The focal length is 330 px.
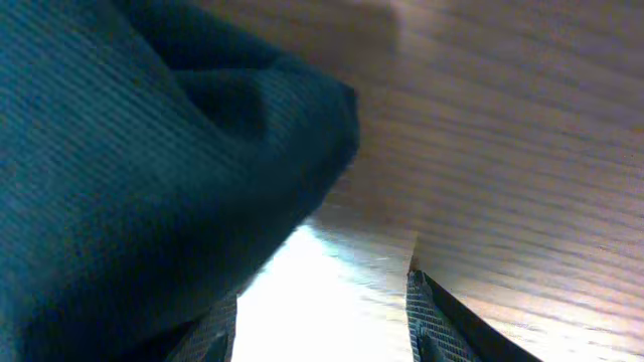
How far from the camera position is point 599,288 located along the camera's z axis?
94 millimetres

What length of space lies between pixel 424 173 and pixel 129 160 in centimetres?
6.7

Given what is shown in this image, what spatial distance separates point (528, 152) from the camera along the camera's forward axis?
8.2 cm

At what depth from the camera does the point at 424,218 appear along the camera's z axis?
90 mm

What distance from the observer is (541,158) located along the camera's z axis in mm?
83

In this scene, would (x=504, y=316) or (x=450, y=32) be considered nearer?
(x=450, y=32)

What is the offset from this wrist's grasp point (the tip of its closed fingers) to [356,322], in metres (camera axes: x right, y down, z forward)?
(0.012, 0.010, 0.008)

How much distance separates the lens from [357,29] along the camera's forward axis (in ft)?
0.245

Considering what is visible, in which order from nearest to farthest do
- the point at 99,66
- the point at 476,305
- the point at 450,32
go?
the point at 99,66 → the point at 450,32 → the point at 476,305

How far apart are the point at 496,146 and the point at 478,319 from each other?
0.042 metres

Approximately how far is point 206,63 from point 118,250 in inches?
1.77

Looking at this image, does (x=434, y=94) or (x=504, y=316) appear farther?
(x=504, y=316)

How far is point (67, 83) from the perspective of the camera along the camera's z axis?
0.168ft

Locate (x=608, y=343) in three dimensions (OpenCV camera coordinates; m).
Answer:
(0.090, 0.051, 0.101)

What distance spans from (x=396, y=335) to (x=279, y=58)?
89mm

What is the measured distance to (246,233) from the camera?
0.065 m

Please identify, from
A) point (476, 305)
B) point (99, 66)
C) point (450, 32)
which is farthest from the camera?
point (476, 305)

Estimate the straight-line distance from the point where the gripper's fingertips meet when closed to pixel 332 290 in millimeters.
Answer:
6

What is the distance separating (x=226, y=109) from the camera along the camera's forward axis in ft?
0.210

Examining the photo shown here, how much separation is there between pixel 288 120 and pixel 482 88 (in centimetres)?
4.8

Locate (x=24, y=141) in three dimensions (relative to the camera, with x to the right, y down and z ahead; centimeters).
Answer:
(-4.6, -0.6, 5.0)

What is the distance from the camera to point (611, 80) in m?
0.076

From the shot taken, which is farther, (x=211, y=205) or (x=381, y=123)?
(x=381, y=123)

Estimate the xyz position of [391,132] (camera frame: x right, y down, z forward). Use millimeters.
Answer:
(18, -12, 82)

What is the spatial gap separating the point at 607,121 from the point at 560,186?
1.8cm

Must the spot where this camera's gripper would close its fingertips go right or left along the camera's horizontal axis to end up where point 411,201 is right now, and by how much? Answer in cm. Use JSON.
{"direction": "right", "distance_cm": 2.5}
